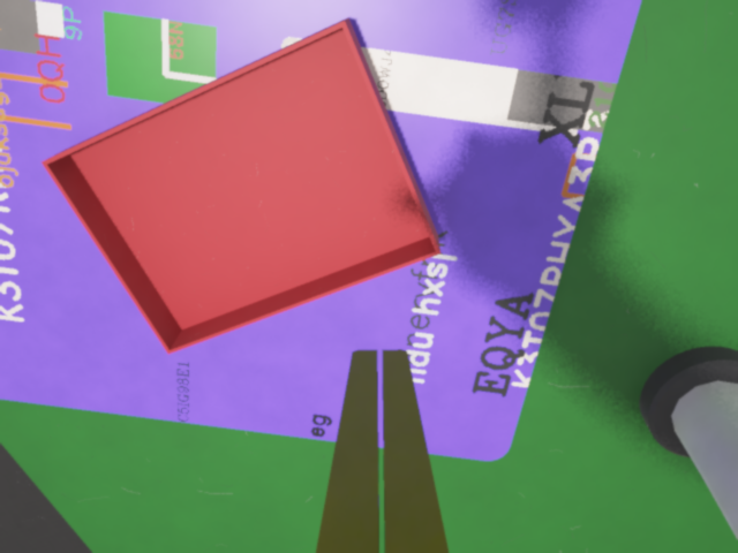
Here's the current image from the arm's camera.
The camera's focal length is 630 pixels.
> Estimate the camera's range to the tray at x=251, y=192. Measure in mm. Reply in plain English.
Close to 416 mm.
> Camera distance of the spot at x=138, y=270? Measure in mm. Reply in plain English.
About 438 mm.
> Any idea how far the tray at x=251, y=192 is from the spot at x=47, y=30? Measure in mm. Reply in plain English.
~154 mm
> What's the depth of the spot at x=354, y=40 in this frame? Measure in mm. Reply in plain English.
About 354 mm.
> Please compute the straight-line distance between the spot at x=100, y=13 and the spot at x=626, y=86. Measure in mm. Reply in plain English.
Roughly 320 mm in a straight line.
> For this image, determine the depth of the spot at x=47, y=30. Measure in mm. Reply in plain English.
About 379 mm from the camera.
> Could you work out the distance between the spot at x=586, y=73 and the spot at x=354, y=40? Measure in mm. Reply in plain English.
Roughly 142 mm.
